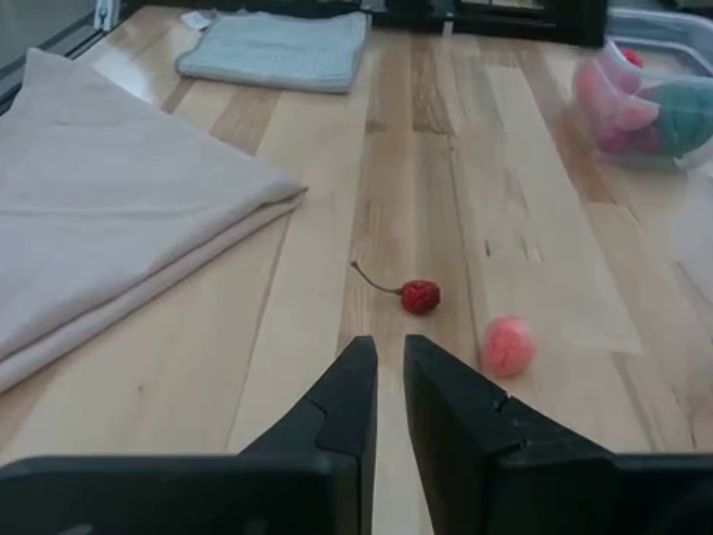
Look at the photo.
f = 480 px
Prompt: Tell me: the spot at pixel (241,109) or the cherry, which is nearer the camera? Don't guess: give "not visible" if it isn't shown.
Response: cherry

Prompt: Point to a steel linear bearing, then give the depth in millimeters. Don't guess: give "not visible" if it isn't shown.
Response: not visible

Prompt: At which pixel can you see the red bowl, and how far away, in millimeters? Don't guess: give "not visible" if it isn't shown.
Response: not visible

